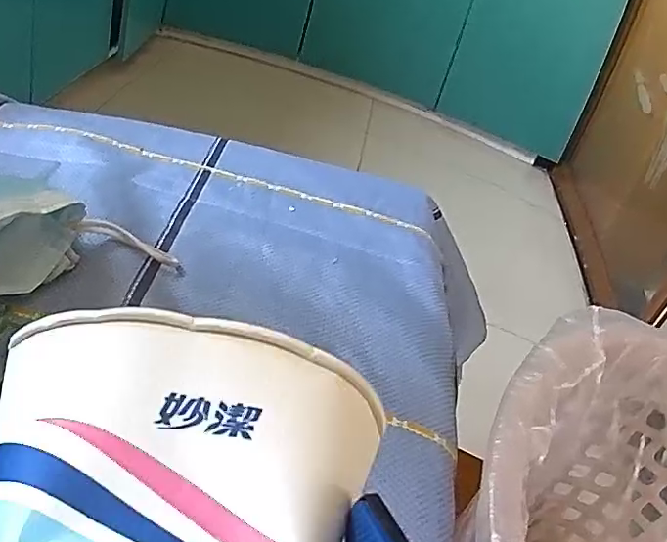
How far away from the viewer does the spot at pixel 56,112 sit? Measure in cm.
37.7
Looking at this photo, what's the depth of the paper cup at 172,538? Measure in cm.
9.1
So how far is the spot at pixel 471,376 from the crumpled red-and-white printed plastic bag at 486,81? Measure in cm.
Not visible.
